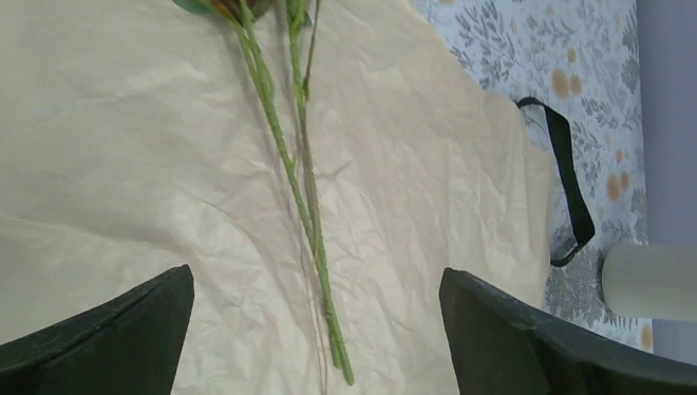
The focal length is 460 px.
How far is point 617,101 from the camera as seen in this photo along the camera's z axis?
0.696m

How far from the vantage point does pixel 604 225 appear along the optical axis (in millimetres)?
640

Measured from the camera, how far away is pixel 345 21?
1.265ft

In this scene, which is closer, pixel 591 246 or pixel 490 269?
pixel 490 269

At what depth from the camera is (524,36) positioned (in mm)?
557

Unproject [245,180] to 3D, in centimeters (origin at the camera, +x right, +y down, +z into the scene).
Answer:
(-7.2, -1.2, 31.5)

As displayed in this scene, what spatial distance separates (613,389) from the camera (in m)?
0.062

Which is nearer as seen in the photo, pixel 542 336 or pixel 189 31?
pixel 542 336

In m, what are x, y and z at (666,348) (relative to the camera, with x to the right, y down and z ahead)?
(0.496, 0.235, 0.717)

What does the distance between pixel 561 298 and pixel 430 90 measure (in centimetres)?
31.1

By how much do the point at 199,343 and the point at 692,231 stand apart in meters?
0.750

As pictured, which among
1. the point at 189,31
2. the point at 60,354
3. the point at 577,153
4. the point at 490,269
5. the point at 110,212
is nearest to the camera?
the point at 60,354

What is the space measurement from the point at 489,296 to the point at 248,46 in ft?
0.849

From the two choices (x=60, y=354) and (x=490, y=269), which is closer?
(x=60, y=354)

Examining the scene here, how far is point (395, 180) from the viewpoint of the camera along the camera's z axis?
400 millimetres

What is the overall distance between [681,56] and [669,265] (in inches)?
14.49

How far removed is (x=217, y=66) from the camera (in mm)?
311

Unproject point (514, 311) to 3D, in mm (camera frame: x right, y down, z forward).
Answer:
(37, 26, 103)

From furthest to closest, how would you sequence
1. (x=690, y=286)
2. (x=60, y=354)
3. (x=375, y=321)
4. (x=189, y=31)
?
1. (x=690, y=286)
2. (x=375, y=321)
3. (x=189, y=31)
4. (x=60, y=354)

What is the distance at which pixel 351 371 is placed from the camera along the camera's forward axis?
35.2 cm

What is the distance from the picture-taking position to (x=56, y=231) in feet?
0.784

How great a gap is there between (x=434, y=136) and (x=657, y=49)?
1.820 ft

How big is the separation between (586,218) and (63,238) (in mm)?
572
